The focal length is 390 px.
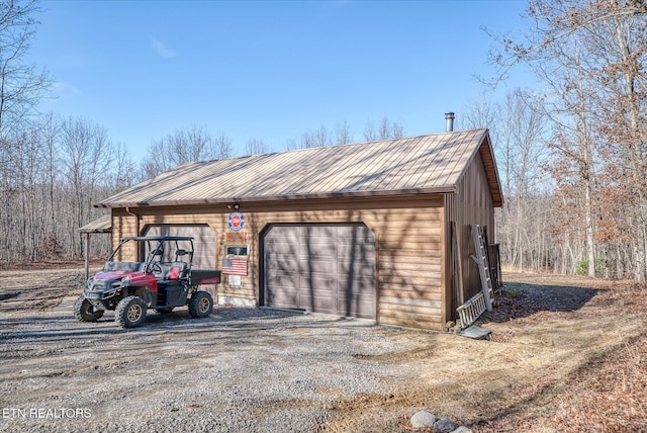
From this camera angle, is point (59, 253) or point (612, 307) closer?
point (612, 307)

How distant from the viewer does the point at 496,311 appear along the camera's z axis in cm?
970

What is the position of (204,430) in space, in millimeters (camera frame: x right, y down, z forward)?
(-1108, 1994, 3672)

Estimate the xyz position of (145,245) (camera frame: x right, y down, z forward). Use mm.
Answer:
(-5816, 939, 12836)

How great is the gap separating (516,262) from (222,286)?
21.9 metres

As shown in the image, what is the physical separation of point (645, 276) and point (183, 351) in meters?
15.8

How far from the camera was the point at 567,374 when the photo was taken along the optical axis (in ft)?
16.9

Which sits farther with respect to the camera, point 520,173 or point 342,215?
point 520,173

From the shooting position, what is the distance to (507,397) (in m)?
4.59

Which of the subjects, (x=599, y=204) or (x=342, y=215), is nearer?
(x=342, y=215)

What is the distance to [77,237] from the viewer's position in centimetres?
3262

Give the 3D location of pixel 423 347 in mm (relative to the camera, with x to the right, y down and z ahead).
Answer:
(1743, 2292, 6895)

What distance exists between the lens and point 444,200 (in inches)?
312

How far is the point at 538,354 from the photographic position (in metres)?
6.29

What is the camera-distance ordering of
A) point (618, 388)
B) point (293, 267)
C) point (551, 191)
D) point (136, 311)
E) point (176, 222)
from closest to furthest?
point (618, 388) < point (136, 311) < point (293, 267) < point (176, 222) < point (551, 191)

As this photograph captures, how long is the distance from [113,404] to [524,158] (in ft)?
92.1

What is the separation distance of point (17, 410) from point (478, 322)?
26.2 feet

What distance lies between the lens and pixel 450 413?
13.6 feet

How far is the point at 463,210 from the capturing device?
9.34 m

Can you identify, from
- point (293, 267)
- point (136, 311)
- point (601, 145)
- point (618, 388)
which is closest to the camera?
point (618, 388)

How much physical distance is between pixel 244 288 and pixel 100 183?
3135 centimetres

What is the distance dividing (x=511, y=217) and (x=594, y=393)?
24.6m

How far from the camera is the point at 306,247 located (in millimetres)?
9773
